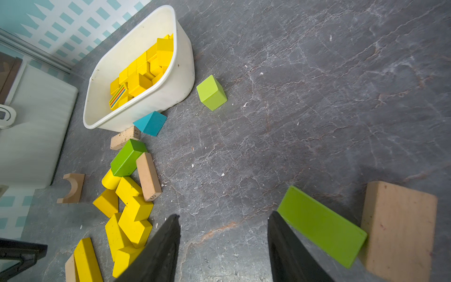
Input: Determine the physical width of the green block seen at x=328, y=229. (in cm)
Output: Best guess: 2.8cm.
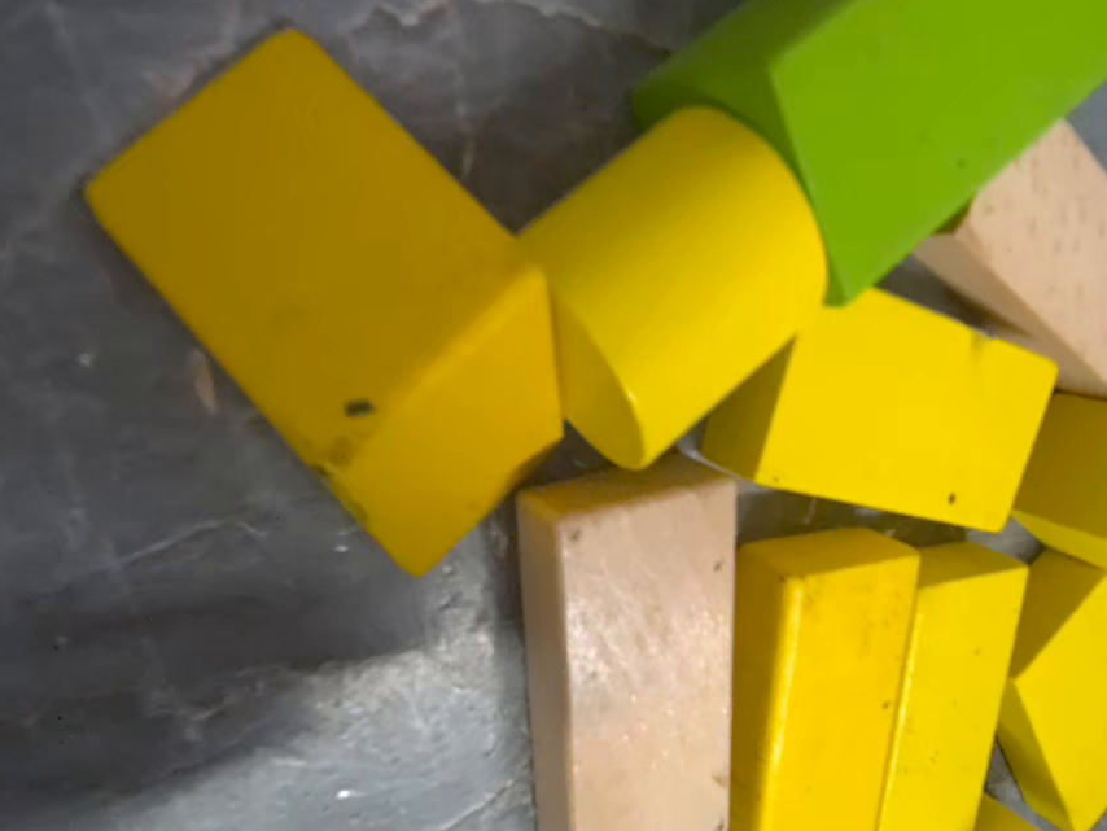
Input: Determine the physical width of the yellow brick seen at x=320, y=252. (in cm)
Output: Best guess: 2.9cm.
